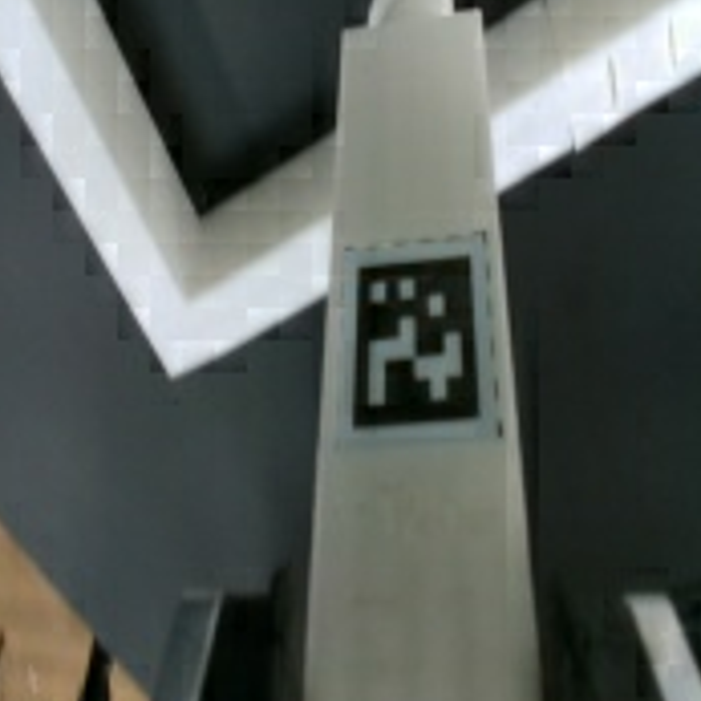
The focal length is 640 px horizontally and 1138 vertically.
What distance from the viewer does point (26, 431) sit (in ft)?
1.11

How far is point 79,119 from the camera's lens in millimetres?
224

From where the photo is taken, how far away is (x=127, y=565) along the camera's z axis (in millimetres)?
389

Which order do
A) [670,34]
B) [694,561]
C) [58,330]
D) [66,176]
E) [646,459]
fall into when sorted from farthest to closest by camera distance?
[694,561], [646,459], [58,330], [66,176], [670,34]

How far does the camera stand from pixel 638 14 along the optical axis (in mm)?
211

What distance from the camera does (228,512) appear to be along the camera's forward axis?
1.207 feet

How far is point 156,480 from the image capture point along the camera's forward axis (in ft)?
1.17

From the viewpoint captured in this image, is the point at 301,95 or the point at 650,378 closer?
the point at 301,95

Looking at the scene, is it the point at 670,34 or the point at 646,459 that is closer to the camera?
the point at 670,34

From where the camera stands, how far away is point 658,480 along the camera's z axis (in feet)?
1.17

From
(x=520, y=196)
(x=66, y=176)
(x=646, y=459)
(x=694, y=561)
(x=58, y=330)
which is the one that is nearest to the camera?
(x=66, y=176)

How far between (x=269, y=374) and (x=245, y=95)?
3.61 inches

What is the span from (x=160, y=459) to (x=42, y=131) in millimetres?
143

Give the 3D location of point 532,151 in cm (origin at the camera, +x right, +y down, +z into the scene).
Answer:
(6.7, -4.1, 22.9)

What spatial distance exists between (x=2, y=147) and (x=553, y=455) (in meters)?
0.28

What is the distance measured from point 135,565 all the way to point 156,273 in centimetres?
16.9

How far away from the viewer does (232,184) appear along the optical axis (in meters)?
0.27

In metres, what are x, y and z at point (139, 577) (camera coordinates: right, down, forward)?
(-0.125, 0.076, 0.394)

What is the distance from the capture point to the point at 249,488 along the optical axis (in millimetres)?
359

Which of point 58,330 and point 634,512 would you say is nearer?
point 58,330

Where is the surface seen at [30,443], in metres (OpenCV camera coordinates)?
(-0.164, 0.027, 0.341)

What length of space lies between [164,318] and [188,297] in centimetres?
1.1
